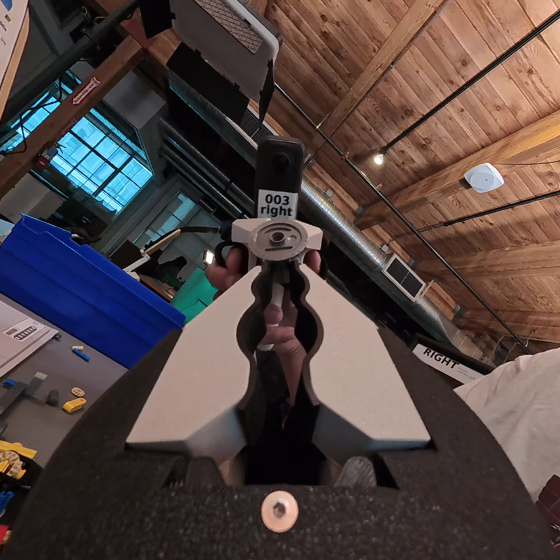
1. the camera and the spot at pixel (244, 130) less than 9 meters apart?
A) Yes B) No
A)
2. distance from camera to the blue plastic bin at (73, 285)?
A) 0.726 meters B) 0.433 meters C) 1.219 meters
B)
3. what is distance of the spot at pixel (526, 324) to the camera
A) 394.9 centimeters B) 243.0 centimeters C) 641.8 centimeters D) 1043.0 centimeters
A)
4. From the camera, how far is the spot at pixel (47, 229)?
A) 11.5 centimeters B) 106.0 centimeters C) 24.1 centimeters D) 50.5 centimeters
D)
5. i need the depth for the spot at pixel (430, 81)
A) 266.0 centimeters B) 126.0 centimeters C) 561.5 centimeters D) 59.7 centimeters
A)
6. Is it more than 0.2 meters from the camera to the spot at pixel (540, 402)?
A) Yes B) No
A)
